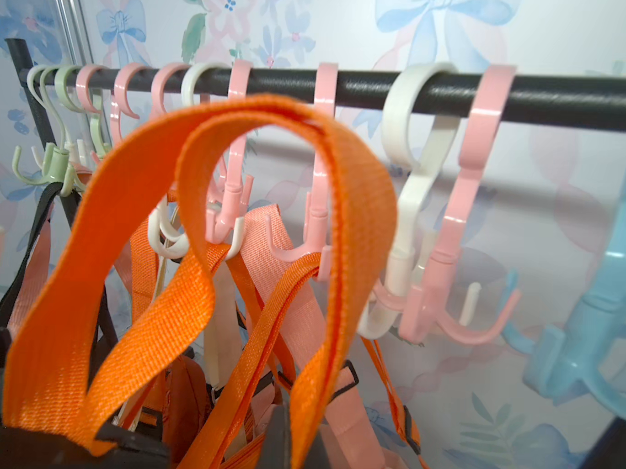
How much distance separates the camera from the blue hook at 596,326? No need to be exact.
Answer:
128 mm
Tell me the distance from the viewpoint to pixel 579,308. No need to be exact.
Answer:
131 mm
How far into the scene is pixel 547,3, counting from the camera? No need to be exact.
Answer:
293 mm
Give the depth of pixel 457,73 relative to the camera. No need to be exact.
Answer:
133 mm
